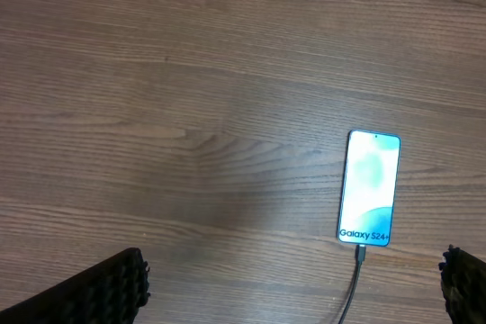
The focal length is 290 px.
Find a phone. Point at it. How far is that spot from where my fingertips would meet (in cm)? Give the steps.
Where the fingertips would meet: pixel (284, 266), depth ≈ 9.5 cm
Phone: pixel (373, 152), depth ≈ 41.1 cm
Forward = object depth - fingertip depth = 41.1 - 9.5 = 31.6 cm
Right of the fingertips ≈ 12.2 cm
Down from the fingertips ≈ -4.8 cm
Distance = √(forward² + right² + down²) = √(31.6² + 12.2² + (-4.8)²) = 34.2 cm
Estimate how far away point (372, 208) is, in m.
0.41
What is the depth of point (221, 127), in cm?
39.9
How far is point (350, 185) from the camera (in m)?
0.41
